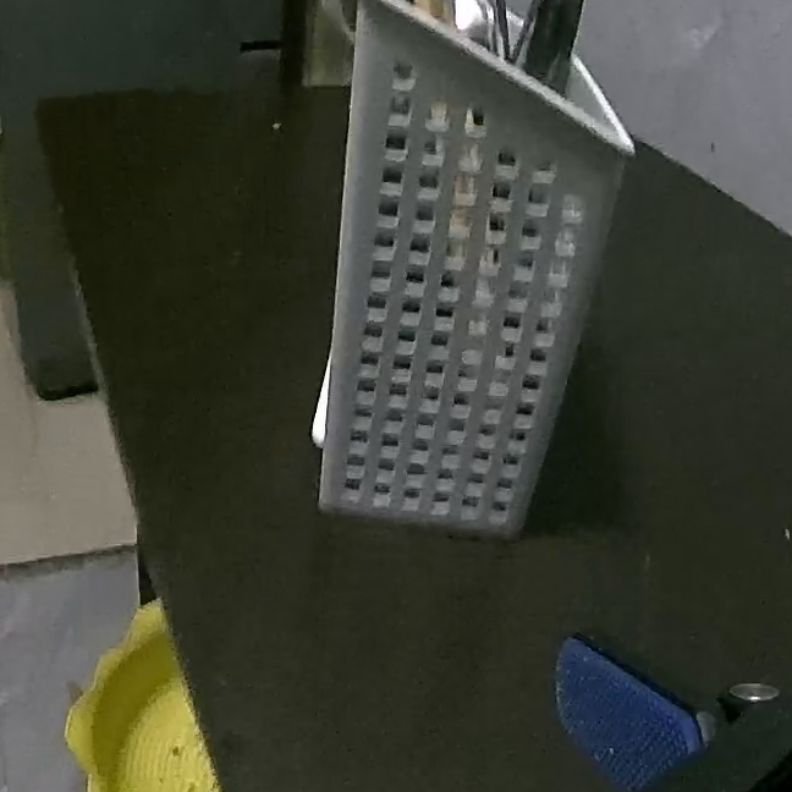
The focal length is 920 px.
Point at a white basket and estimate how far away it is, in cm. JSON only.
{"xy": [479, 180], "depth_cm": 23.3}
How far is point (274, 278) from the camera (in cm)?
44.9
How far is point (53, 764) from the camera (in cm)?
101.3
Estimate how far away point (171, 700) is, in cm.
66.8
